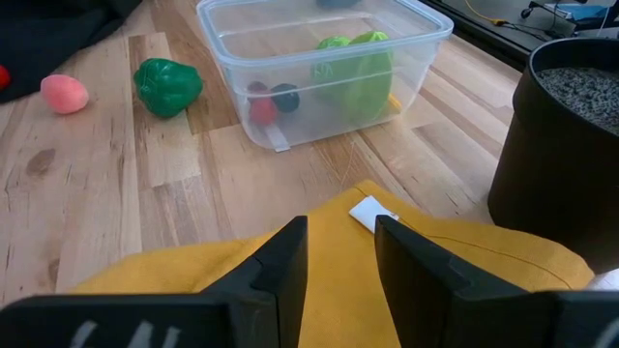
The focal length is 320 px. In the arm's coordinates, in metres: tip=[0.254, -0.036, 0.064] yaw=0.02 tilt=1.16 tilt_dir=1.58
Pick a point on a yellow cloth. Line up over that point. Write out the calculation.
Yellow cloth: pixel (346, 317)
Where the gripper would land: (332, 316)
Error right in the image ≈ 0.007 m
Error up in the image ≈ 0.001 m
Image right, in the arm's axes = (cos(yaw), sin(yaw)) = (cos(0.02), sin(0.02)) = (1.000, 0.020)
Image up, in the arm's axes = (-sin(yaw), cos(yaw)) = (-0.020, 1.000)
Move = error right × image right + error up × image up = 0.007 × (1.000, 0.020) + 0.001 × (-0.020, 1.000) = (0.007, 0.001) m
Goal = tip + move = (0.254, -0.036) + (0.007, 0.001) = (0.261, -0.035) m
Distance to move = √(0.007² + 0.001²) = 0.007 m
Lined up to begin with (within 0.02 m)? 0.007 < 0.02, so yes
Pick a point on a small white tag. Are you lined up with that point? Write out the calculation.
Small white tag: pixel (368, 208)
Where the gripper would land: (332, 316)
Error right in the image ≈ 0.024 m
Error up in the image ≈ 0.062 m
Image right, in the arm's axes = (cos(yaw), sin(yaw)) = (cos(0.02), sin(0.02)) = (1.000, 0.020)
Image up, in the arm's axes = (-sin(yaw), cos(yaw)) = (-0.020, 1.000)
Move = error right × image right + error up × image up = 0.024 × (1.000, 0.020) + 0.062 × (-0.020, 1.000) = (0.023, 0.062) m
Goal = tip + move = (0.254, -0.036) + (0.023, 0.062) = (0.277, 0.026) m
Distance to move = √(0.023² + 0.062²) = 0.066 m
Lined up (within 0.02 m)? 0.066 ≥ 0.02, so no
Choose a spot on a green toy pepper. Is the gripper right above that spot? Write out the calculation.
Green toy pepper: pixel (168, 81)
Where the gripper would land: (332, 316)
Error right in the image ≈ -0.128 m
Error up in the image ≈ 0.172 m
Image right, in the arm's axes = (cos(yaw), sin(yaw)) = (cos(0.02), sin(0.02)) = (1.000, 0.020)
Image up, in the arm's axes = (-sin(yaw), cos(yaw)) = (-0.020, 1.000)
Move = error right × image right + error up × image up = -0.128 × (1.000, 0.020) + 0.172 × (-0.020, 1.000) = (-0.131, 0.169) m
Goal = tip + move = (0.254, -0.036) + (-0.131, 0.169) = (0.123, 0.133) m
Distance to move = √((-0.131)² + 0.169²) = 0.214 m
Lined up (within 0.02 m)? 0.214 ≥ 0.02, so no
